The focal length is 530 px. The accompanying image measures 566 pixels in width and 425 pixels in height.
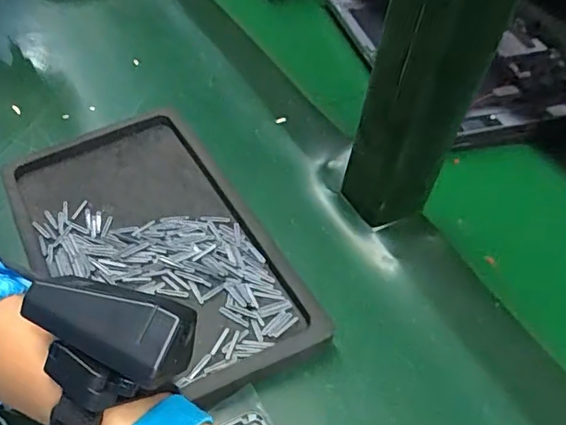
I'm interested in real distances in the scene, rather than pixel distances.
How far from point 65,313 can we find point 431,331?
9.29 inches

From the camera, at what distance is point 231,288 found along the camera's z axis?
0.34m

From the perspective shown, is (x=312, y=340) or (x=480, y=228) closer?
(x=312, y=340)

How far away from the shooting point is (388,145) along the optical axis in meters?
0.35

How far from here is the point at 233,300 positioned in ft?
1.10

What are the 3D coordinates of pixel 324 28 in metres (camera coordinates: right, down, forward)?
(0.037, -0.184, 0.571)

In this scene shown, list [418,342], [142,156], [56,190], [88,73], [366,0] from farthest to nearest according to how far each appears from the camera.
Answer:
1. [366,0]
2. [88,73]
3. [142,156]
4. [56,190]
5. [418,342]

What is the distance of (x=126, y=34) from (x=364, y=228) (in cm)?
36.9

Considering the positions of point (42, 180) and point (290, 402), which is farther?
point (42, 180)

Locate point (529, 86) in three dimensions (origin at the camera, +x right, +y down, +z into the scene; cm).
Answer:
(20.2, -10.4, 51.8)

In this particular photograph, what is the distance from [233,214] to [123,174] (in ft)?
0.34

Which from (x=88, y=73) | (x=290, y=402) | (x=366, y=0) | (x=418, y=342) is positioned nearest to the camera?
(x=290, y=402)

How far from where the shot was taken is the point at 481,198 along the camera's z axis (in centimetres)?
44.1

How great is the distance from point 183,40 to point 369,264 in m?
0.32

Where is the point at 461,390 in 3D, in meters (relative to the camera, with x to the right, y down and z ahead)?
(0.098, 0.102, 0.325)

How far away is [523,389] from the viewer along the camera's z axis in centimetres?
32.8

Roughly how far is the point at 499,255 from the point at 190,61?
32.6 centimetres

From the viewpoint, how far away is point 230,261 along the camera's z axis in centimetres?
35.3

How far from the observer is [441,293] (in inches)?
14.61

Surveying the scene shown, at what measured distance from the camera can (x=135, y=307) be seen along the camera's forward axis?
0.20 m

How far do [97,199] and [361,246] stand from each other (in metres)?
0.20

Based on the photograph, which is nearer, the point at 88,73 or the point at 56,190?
the point at 56,190

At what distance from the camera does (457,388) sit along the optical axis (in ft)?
1.07
